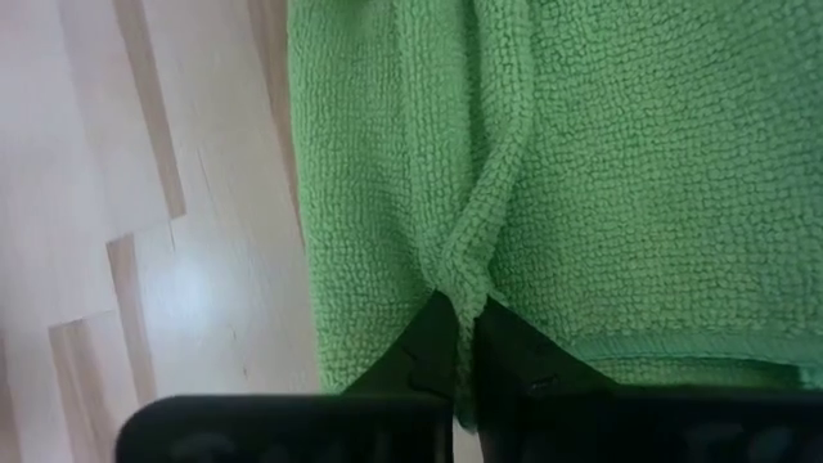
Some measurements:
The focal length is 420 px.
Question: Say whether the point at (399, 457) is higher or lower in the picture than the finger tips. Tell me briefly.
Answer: The point at (399, 457) is lower in the picture.

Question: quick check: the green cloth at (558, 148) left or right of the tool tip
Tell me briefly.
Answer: Right, I think.

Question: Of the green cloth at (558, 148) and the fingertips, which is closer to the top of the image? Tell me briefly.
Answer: The green cloth at (558, 148) is nearer the top of the image than the fingertips.

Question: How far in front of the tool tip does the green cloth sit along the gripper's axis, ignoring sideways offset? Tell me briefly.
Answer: 1.0 cm ahead.

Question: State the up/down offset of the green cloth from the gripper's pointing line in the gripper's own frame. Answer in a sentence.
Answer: Jog 3.9 cm up.

